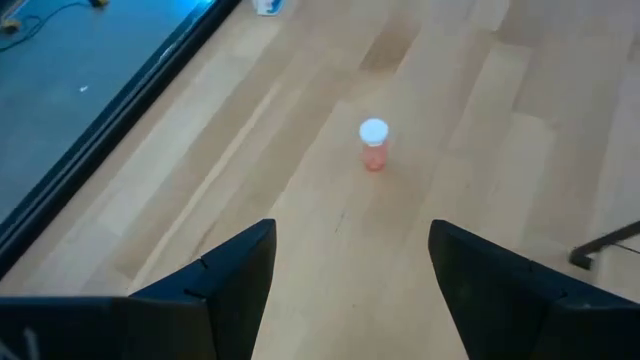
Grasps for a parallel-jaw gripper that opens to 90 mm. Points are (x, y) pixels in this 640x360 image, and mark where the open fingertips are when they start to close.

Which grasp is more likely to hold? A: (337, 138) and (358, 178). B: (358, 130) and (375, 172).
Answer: B

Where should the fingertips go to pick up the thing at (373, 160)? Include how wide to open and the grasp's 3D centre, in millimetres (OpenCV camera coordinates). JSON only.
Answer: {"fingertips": [[352, 148], [397, 147]], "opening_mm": 45, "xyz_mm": [52, -35, 328]}

